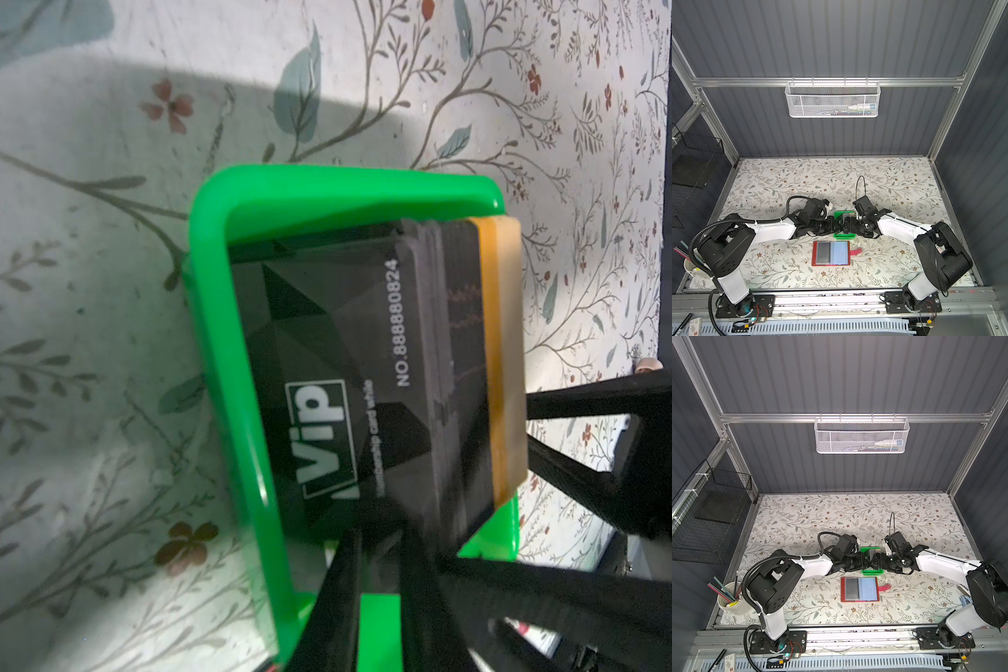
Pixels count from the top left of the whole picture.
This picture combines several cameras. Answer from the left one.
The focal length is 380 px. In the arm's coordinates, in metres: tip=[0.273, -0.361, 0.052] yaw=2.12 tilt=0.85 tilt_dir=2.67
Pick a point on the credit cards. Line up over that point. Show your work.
Credit cards: pixel (365, 360)
Where the gripper would land: (375, 555)
Gap right in the picture ≈ -0.005 m
Gap up in the picture ≈ 0.047 m
Picture right, in the arm's axes = (cos(yaw), sin(yaw)) = (cos(2.12), sin(2.12)) = (-0.522, 0.853)
Picture up, in the arm's axes = (-sin(yaw), cos(yaw)) = (-0.853, -0.522)
Move = gap right × picture right + gap up × picture up = -0.005 × (-0.522, 0.853) + 0.047 × (-0.853, -0.522) = (-0.037, -0.029) m
New position = tip + move = (0.273, -0.361) + (-0.037, -0.029) = (0.236, -0.390) m
Length of the move = √((-0.037)² + (-0.029)²) = 0.047 m
Lined up already (within 0.02 m)? 0.047 ≥ 0.02, so no
